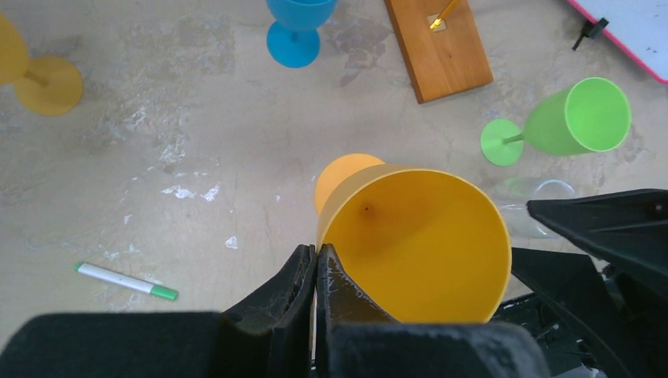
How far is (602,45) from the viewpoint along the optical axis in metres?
0.579

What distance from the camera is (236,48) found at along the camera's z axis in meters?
0.472

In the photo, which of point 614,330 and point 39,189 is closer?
point 614,330

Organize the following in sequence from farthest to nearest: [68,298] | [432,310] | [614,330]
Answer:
[68,298]
[614,330]
[432,310]

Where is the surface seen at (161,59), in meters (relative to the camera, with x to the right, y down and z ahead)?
(-0.228, -0.170, 0.454)

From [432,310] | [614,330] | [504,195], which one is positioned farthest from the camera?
[504,195]

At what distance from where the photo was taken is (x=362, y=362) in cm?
3.0

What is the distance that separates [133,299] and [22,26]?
365 millimetres

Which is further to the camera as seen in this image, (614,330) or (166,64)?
(166,64)

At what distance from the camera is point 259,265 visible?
461 mm

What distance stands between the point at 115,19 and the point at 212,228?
298mm

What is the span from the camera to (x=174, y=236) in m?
0.444

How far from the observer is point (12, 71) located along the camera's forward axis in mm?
339

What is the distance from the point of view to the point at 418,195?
7.05 inches

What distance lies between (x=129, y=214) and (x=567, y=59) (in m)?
0.703

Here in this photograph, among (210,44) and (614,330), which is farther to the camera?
(210,44)

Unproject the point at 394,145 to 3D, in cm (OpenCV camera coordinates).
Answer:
(8.8, -6.4, 50.4)

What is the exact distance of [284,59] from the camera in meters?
0.481

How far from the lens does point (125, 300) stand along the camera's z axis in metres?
0.430

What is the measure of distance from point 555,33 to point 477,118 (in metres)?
0.210

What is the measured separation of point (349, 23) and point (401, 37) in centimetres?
7.8

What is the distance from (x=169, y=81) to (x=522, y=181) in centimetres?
44.9

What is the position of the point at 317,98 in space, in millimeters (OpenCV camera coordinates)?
(-24, -127, 488)
